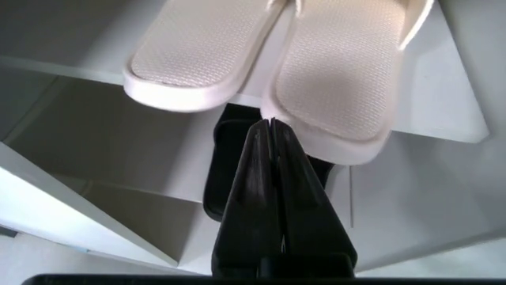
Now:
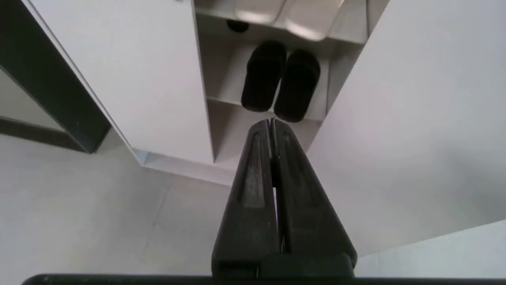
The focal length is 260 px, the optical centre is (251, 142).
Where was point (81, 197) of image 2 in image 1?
out of view
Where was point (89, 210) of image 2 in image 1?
out of view
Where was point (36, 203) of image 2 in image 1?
out of view
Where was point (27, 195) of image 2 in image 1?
out of view
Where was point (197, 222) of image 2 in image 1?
out of view
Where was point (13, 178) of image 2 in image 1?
out of view
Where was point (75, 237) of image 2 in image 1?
out of view
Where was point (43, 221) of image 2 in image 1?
out of view
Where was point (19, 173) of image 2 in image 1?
out of view
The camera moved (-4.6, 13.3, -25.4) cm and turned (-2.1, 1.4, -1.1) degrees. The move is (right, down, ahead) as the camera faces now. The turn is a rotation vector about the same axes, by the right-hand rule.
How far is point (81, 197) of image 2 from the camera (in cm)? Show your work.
In image 1: out of view, so can't triangulate
Depth ≈ 86.4 cm
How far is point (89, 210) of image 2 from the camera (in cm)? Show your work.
In image 1: out of view, so can't triangulate
Depth ≈ 84.4 cm
